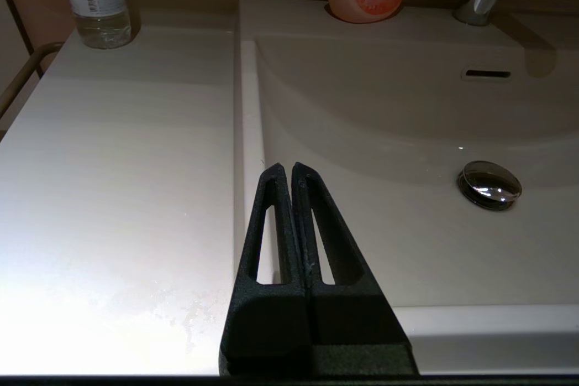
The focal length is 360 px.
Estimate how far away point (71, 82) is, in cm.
40.7
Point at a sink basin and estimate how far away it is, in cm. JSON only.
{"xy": [396, 99], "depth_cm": 45.4}
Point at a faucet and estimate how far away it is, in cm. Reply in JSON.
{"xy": [473, 11], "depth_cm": 45.5}
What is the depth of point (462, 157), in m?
0.47
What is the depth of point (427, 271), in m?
0.35
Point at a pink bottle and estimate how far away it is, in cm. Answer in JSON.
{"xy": [362, 5], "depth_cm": 41.8}
